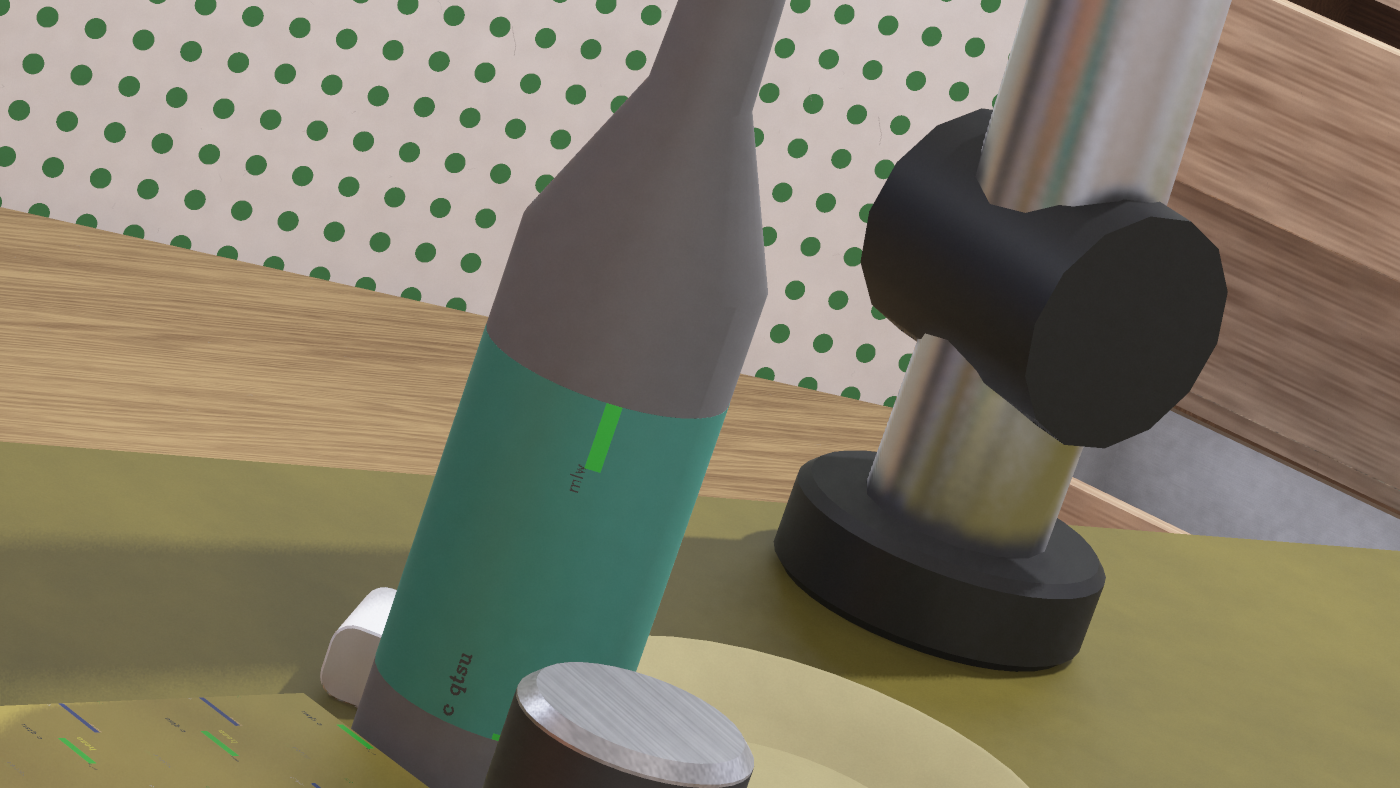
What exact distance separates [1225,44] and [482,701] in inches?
60.73

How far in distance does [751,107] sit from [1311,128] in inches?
59.61

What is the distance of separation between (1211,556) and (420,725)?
24.10 inches

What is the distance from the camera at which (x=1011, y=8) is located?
440.6 cm

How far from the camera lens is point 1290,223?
3.109 metres

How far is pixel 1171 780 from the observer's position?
1929 millimetres

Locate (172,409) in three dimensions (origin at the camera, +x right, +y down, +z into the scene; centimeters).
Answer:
(-37.3, 1.1, 393.4)

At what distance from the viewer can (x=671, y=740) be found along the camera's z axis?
1.455 m

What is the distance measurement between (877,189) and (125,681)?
2.762 metres

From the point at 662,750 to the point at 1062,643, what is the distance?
56.0 centimetres

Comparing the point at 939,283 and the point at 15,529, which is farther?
the point at 939,283

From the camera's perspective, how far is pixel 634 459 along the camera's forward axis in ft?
5.316

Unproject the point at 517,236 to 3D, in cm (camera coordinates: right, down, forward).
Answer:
(-5.4, -4.6, 163.3)

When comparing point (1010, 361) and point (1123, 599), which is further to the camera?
point (1123, 599)

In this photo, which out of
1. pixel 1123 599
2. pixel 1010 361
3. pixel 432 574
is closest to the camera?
pixel 432 574

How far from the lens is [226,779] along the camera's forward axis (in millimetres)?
1587

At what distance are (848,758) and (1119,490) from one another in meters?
1.556

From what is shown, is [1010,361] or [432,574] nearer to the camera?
[432,574]

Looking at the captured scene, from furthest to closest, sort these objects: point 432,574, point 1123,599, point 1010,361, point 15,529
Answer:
point 1123,599, point 1010,361, point 15,529, point 432,574

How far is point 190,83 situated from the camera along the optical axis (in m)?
4.245

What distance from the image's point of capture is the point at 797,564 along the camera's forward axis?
198.8 cm

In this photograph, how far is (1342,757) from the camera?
201.2 cm

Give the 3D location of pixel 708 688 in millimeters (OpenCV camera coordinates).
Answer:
(3, 97, 1825)
